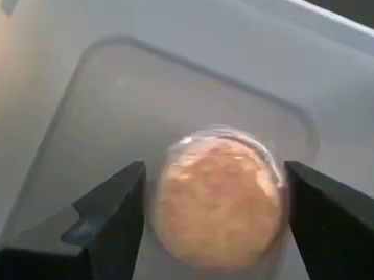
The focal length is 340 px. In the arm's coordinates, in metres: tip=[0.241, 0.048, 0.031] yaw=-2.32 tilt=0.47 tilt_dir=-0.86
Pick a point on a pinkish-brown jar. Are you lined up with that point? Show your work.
Pinkish-brown jar: pixel (218, 199)
Going straight down, the gripper lands at: (219, 177)
Error right in the image ≈ -0.004 m
Error up in the image ≈ -0.003 m
Image right, in the arm's axes = (cos(yaw), sin(yaw)) = (cos(-2.32), sin(-2.32)) = (-0.681, -0.732)
Image up, in the arm's axes = (-sin(yaw), cos(yaw)) = (0.732, -0.681)
Move = error right · image right + error up · image up = -0.004 · (-0.681, -0.732) + (-0.003) · (0.732, -0.681) = (0.001, 0.005) m
Target = tip + move = (0.241, 0.048) + (0.001, 0.005) = (0.242, 0.053) m
Length of the move = √(0.001² + 0.005²) = 0.005 m
Lined up (within 0.02 m)? 0.005 < 0.02, so yes
